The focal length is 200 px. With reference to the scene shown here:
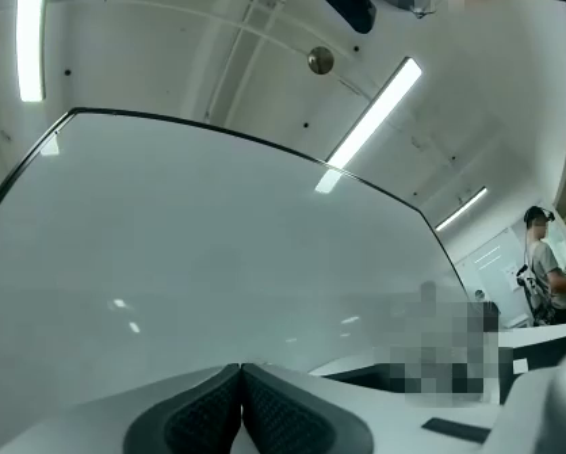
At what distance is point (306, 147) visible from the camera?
9.381 feet

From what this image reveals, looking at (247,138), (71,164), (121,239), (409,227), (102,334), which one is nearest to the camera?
(102,334)

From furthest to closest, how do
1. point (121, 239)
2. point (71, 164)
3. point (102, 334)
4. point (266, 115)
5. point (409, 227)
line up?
point (266, 115) > point (409, 227) > point (71, 164) > point (121, 239) > point (102, 334)

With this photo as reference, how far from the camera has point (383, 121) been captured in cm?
185.9

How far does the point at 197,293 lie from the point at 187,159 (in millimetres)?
240

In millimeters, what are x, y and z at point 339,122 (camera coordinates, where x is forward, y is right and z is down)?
(2656, 756, -1358)

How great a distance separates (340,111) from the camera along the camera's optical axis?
8.345 ft

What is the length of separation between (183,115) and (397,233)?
2229mm

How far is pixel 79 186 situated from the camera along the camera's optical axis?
0.183m

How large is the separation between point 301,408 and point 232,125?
2.619 meters

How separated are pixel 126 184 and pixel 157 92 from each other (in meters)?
2.178

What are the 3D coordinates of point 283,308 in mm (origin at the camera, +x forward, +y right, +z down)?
(217, 3, 90)

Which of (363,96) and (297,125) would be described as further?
(297,125)

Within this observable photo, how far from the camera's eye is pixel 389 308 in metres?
0.317

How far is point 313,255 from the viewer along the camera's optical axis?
0.995ft

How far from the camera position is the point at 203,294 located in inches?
7.10

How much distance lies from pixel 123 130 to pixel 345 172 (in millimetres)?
596

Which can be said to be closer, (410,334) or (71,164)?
(71,164)

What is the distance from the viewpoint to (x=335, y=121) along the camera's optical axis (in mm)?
2635

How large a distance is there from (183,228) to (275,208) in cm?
15.7

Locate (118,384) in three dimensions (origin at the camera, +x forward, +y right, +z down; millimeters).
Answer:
(92, -120, 116)

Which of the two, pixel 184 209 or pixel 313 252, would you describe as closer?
pixel 184 209

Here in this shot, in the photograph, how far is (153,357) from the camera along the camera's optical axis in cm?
12.0
